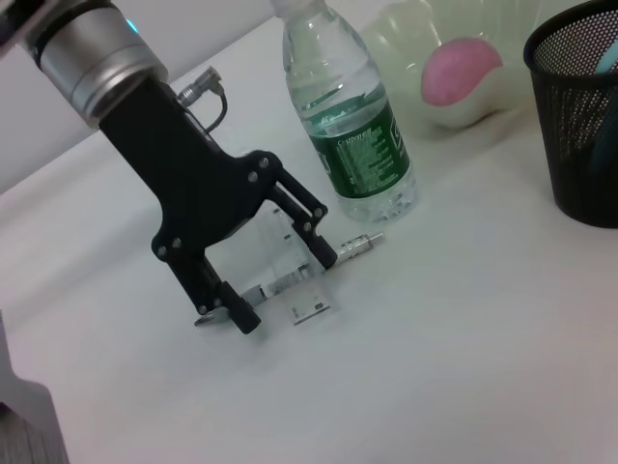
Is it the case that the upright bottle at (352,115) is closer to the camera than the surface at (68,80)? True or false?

False

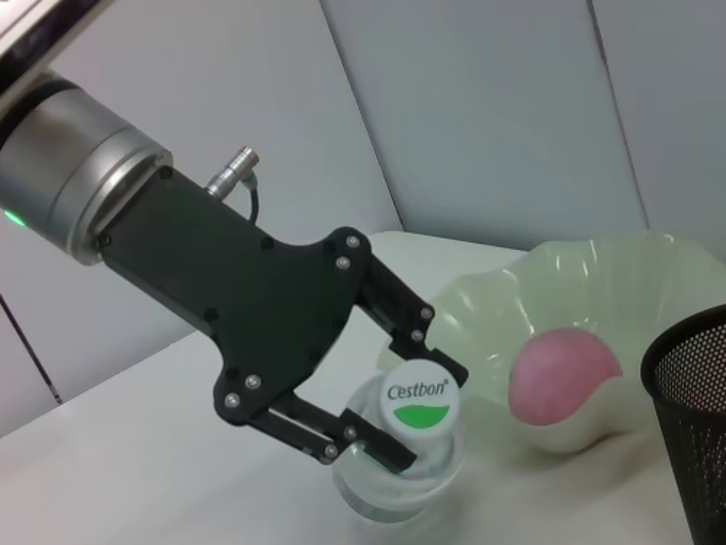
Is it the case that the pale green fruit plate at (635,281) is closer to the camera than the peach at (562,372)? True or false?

False

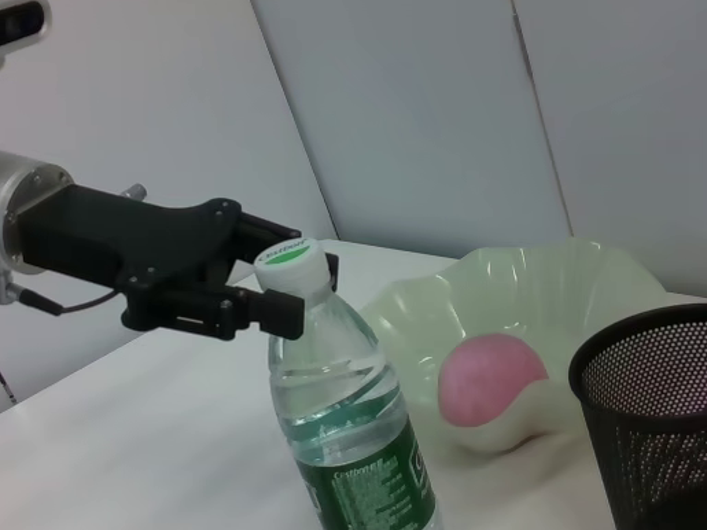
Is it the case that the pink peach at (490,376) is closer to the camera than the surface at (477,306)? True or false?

True

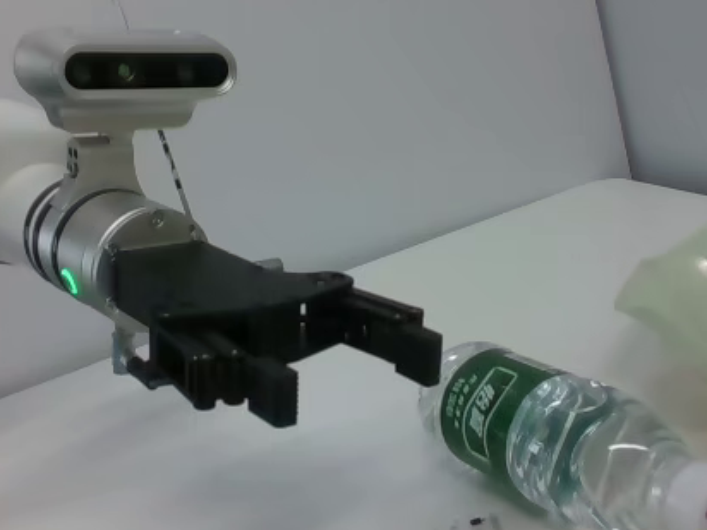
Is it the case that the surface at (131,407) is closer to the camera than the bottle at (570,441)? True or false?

False

